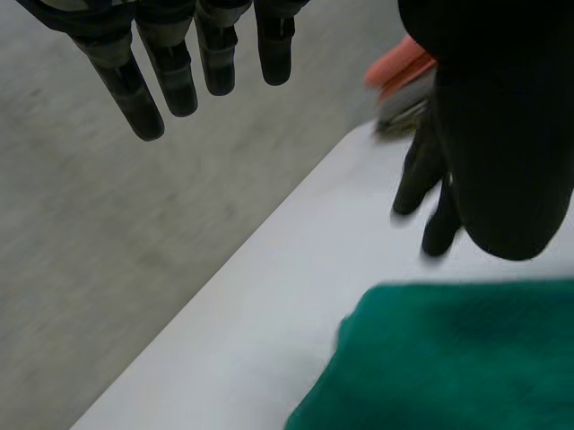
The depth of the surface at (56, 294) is 54.2 centimeters.
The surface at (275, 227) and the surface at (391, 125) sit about 29.2 centimeters from each other.
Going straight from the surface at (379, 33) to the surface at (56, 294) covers 109.7 centimeters.
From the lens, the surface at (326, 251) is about 48.8 centimeters away.
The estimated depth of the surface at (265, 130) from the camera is 80.5 centimeters.
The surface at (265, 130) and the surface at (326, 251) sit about 41.5 centimeters from each other.
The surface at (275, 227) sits 70.0 centimeters from the camera.
